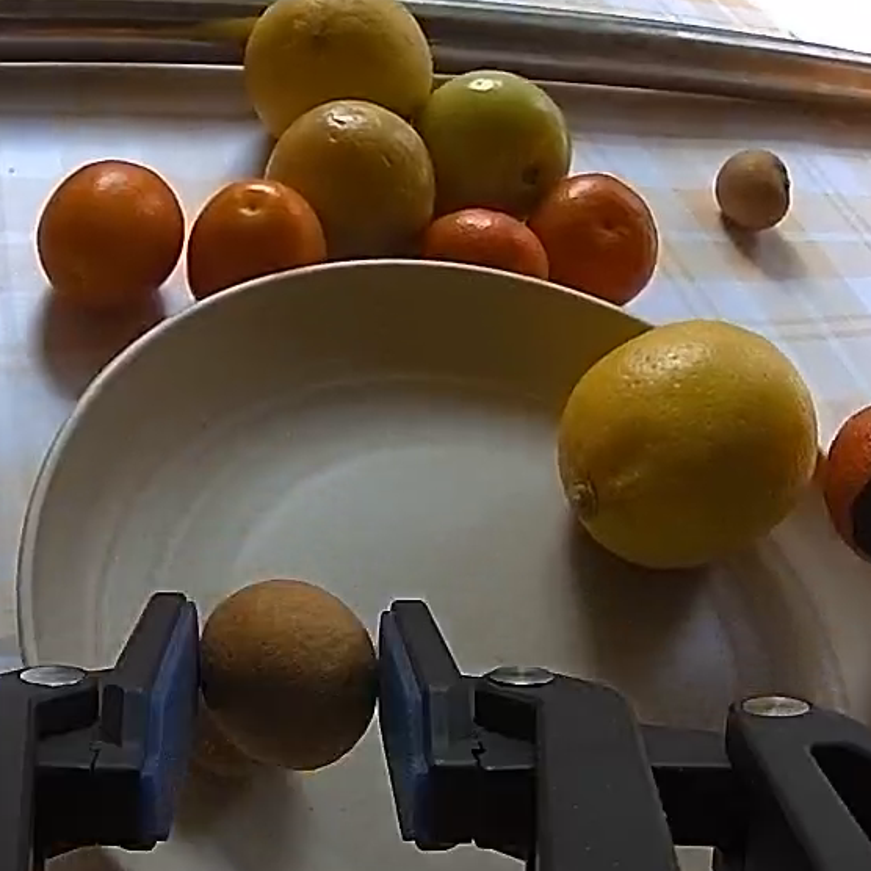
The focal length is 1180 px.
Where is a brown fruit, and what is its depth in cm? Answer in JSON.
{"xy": [290, 677], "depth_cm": 13.9}
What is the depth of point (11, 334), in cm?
28.2
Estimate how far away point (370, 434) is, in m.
0.274
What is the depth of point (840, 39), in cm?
55.3
